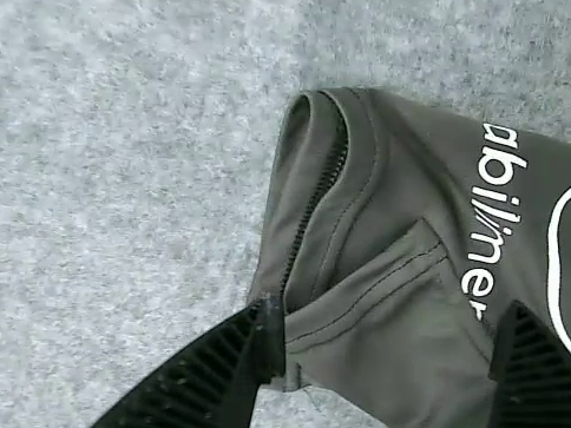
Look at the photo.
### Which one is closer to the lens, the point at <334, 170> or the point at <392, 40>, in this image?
The point at <334, 170>.

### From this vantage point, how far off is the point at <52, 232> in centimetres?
Approx. 22.2cm.

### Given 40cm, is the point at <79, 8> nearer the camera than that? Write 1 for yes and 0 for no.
1

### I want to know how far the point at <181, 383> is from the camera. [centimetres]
Approx. 9.9cm.

